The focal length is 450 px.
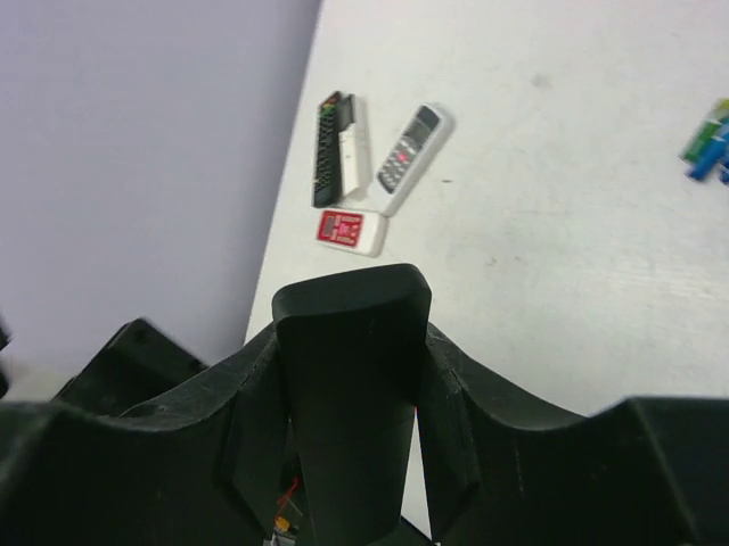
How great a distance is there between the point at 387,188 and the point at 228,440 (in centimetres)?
47.8

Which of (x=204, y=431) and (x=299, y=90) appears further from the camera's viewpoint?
(x=299, y=90)

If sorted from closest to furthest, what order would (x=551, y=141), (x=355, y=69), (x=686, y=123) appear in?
1. (x=686, y=123)
2. (x=551, y=141)
3. (x=355, y=69)

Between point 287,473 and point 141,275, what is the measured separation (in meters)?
0.399

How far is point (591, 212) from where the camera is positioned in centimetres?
35.4

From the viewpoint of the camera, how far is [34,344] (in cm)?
65.6

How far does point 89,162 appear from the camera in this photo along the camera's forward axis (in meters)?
0.667

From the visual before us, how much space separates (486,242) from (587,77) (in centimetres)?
16.3

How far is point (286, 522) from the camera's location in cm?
57.1

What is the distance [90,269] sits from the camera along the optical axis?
687 mm

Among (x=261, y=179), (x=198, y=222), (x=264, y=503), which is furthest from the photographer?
(x=261, y=179)

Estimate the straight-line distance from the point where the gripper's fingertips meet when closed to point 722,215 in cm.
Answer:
27.8

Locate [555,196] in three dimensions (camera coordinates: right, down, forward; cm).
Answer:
(16.5, -6.4, 38.1)

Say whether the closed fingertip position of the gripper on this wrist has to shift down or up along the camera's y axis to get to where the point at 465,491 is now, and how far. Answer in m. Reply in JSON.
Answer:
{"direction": "down", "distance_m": 0.020}

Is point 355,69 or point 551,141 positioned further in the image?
point 355,69

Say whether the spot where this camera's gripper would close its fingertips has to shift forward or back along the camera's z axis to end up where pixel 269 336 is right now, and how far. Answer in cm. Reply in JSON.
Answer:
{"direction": "back", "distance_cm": 2.8}

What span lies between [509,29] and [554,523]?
503mm

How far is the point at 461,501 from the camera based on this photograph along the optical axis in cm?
8.1

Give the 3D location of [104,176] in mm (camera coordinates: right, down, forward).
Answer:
(-395, -145, 680)

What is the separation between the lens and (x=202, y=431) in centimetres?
6.2

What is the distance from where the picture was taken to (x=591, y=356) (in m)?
0.334

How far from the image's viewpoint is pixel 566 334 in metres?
0.351

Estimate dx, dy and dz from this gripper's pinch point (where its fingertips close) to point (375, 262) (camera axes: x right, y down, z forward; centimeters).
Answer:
(1.9, -3.0, 40.2)

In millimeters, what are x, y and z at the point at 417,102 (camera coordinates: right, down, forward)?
(67, -205, 544)

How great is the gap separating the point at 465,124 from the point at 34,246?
0.616 meters

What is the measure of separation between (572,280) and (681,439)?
1.163 ft

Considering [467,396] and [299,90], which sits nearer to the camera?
[467,396]
